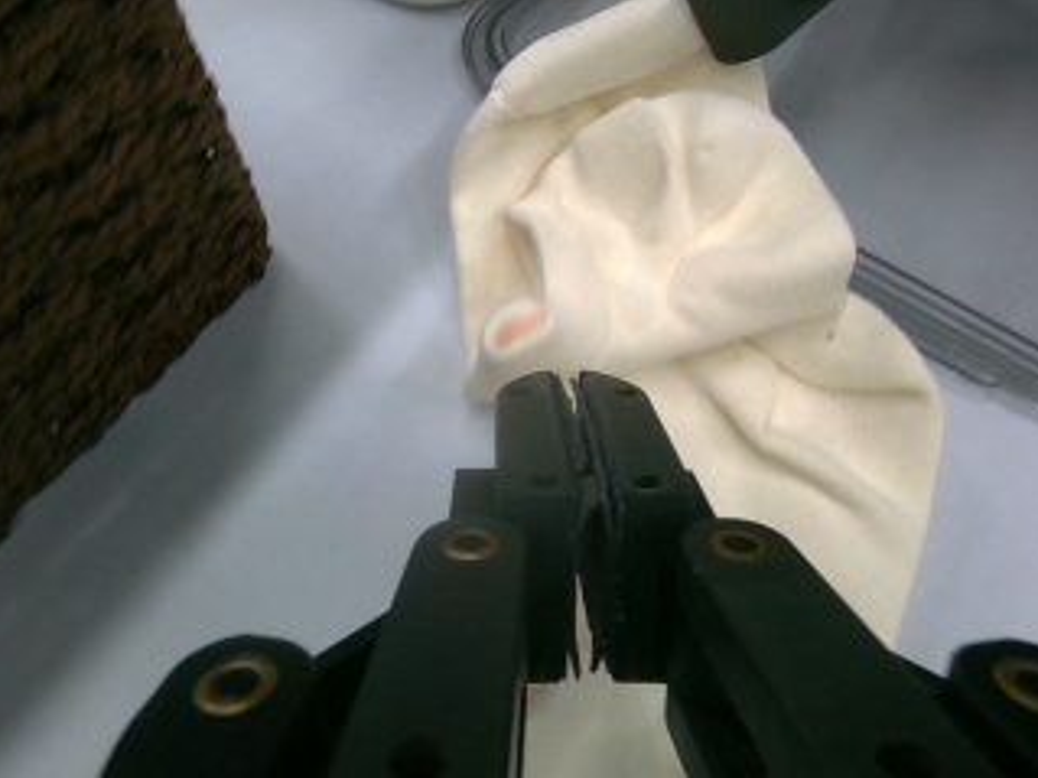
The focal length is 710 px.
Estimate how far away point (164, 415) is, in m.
0.153
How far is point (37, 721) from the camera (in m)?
0.128
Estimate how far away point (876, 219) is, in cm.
18.1
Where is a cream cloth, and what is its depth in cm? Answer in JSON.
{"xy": [652, 236], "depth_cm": 15.1}
